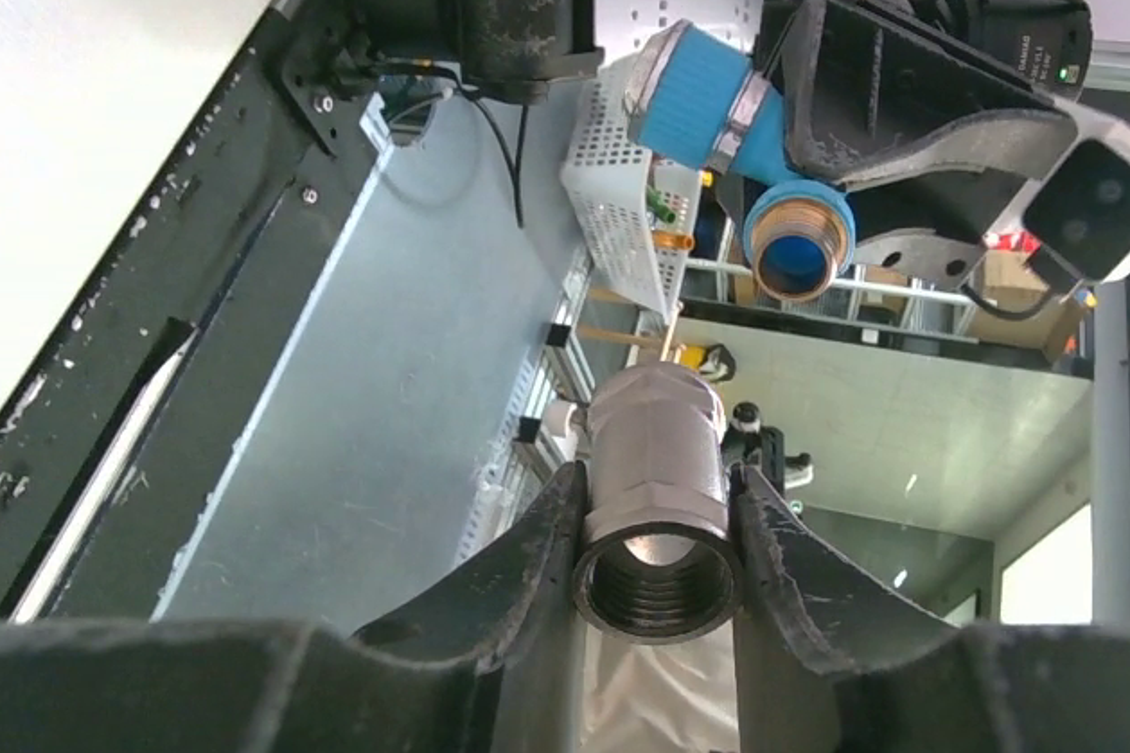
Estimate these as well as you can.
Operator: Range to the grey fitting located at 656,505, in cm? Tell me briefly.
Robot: In this image, the depth of the grey fitting located at 656,505 is roughly 11.2 centimeters.
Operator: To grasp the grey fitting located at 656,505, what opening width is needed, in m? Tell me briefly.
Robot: The width of the grey fitting located at 656,505 is 0.021 meters.
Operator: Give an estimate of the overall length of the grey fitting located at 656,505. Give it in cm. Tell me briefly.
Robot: The longest visible dimension of the grey fitting located at 656,505 is 4.9 centimeters.
